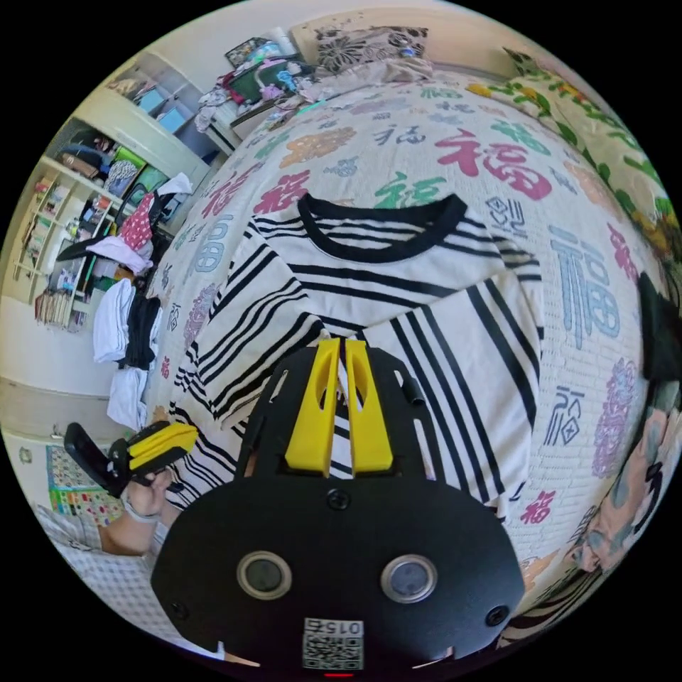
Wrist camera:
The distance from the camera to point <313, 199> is 9.6 inches.
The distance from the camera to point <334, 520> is 1.6 inches.
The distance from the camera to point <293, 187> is 11.8 inches.
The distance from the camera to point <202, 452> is 10.1 inches.
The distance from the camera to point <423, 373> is 7.0 inches.
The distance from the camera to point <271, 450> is 2.4 inches.
